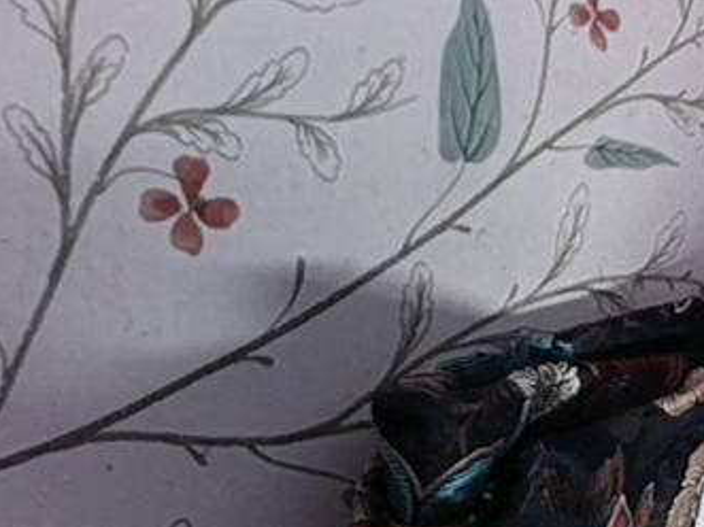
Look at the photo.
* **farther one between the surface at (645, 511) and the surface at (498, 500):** The surface at (645, 511)
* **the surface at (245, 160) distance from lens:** 96mm
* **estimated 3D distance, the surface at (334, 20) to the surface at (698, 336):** 93mm
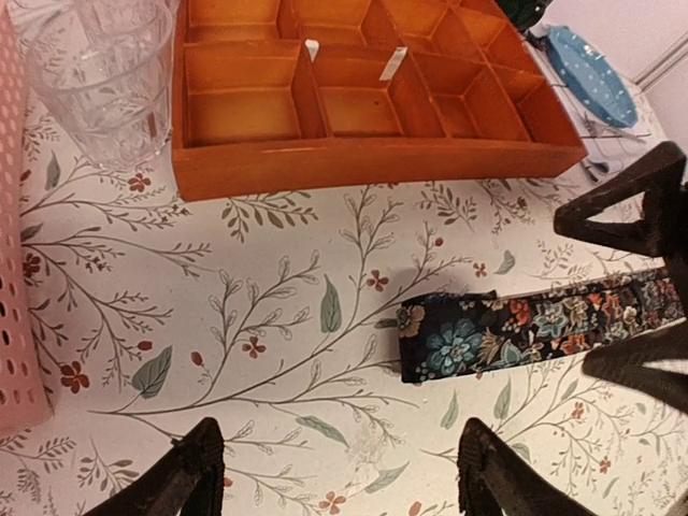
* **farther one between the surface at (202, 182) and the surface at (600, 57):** The surface at (600, 57)
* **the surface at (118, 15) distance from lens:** 176mm
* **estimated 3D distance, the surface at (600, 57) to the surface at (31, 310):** 786mm
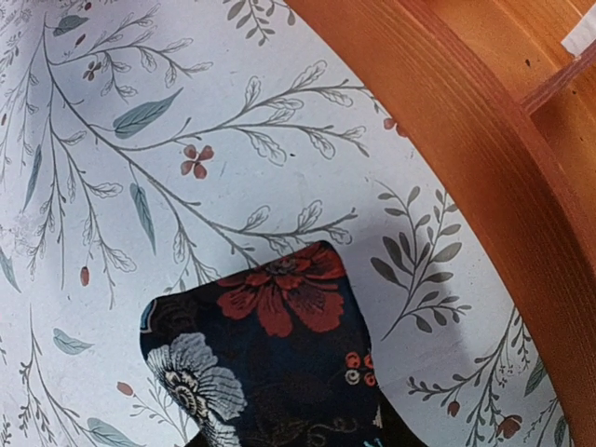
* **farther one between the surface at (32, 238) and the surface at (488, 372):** The surface at (32, 238)
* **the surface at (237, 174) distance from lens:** 111mm
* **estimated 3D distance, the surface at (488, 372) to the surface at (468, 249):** 47mm
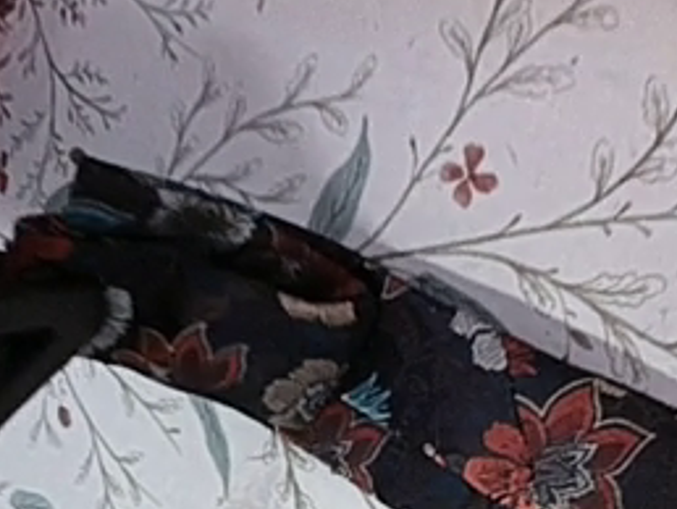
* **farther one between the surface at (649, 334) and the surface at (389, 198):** The surface at (389, 198)
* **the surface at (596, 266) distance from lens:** 185mm
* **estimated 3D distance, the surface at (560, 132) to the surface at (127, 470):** 155mm
